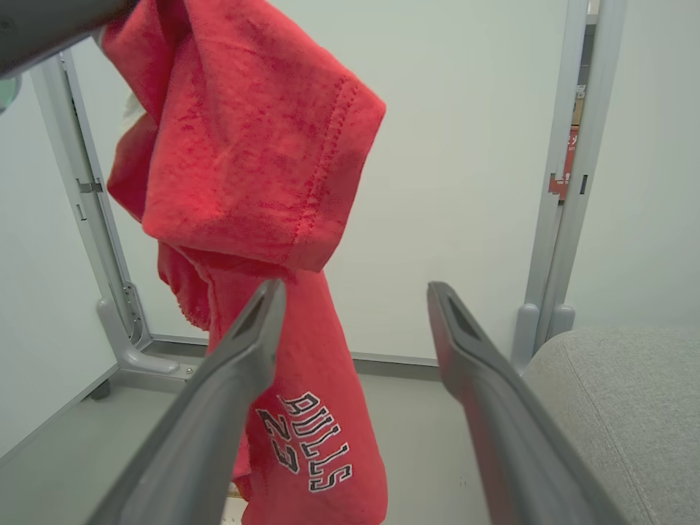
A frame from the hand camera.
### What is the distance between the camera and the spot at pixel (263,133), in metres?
0.134 metres

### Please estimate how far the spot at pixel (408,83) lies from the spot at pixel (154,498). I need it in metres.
0.691 metres

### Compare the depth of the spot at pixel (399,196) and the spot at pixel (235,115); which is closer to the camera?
the spot at pixel (235,115)

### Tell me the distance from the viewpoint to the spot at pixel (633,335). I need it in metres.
0.436 metres

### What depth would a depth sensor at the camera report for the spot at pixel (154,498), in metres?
0.053 metres

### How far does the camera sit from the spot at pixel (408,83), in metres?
0.631 metres

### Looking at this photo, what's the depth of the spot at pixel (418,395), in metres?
0.824 metres

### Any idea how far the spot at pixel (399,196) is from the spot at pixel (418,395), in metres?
0.456 metres

